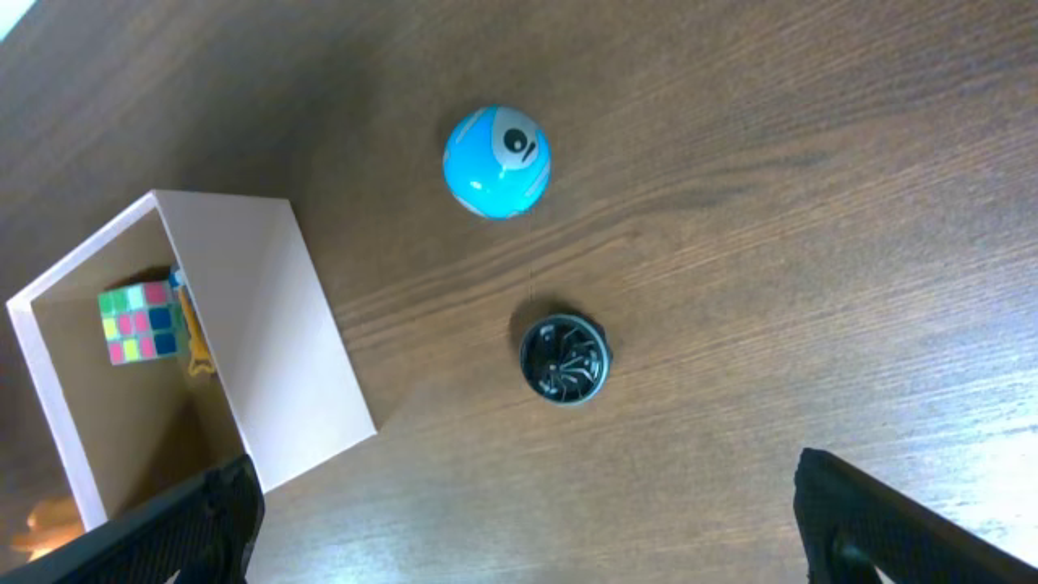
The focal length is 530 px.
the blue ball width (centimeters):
5.7
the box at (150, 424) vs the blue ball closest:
blue ball
